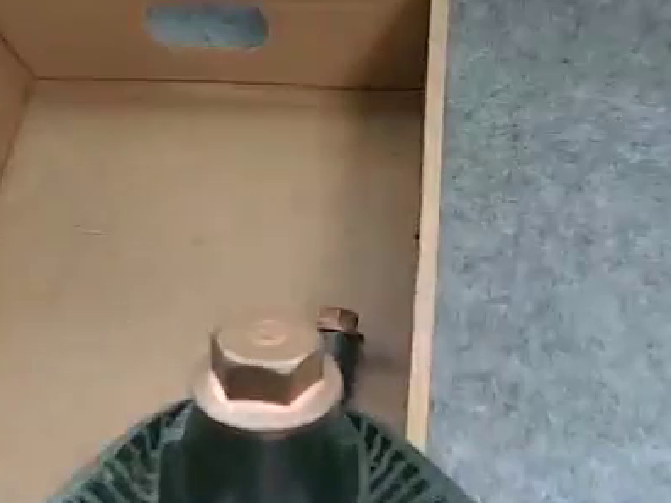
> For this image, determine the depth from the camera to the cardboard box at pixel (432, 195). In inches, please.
~8.9 in
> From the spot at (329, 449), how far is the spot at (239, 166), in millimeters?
~222 mm
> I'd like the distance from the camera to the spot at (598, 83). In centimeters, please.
~31.6 cm
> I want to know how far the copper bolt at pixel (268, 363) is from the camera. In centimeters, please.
~10.3 cm
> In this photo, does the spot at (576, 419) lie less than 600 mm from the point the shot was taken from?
Yes
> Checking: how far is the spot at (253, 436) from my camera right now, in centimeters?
~10.1 cm
